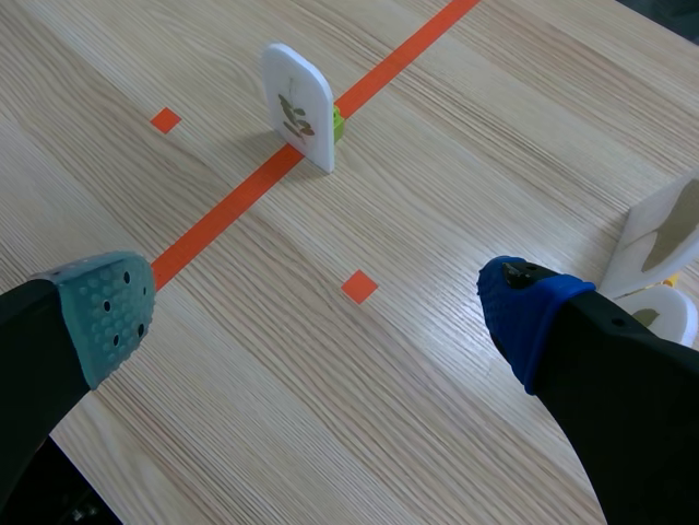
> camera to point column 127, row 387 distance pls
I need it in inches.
11 inches
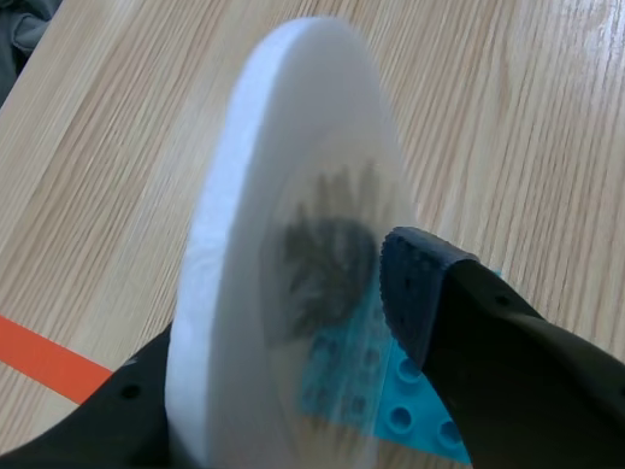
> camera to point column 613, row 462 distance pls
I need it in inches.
3 inches
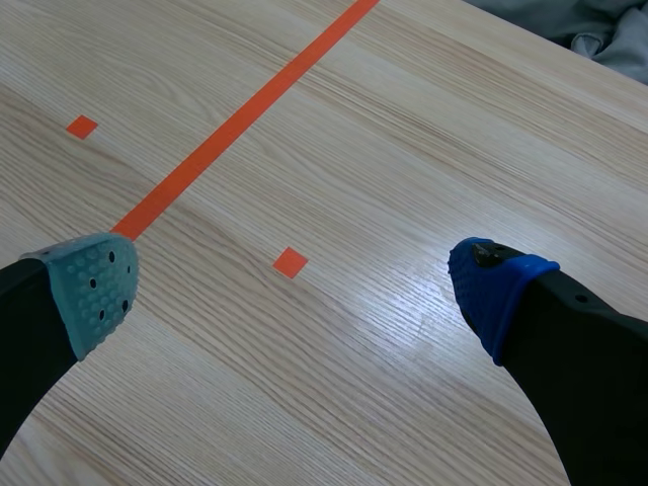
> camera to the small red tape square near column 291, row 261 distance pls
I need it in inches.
12 inches
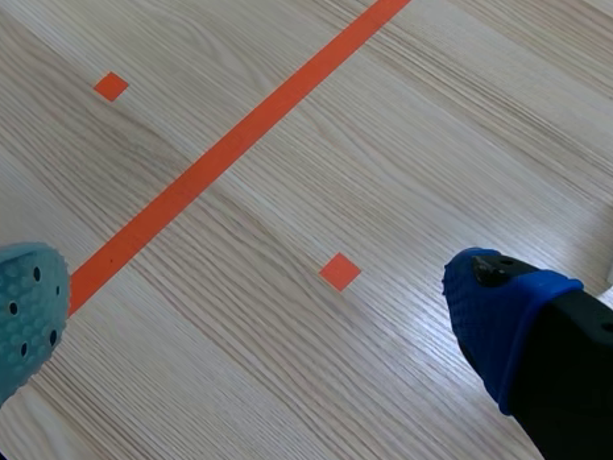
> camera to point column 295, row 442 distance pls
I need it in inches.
11 inches
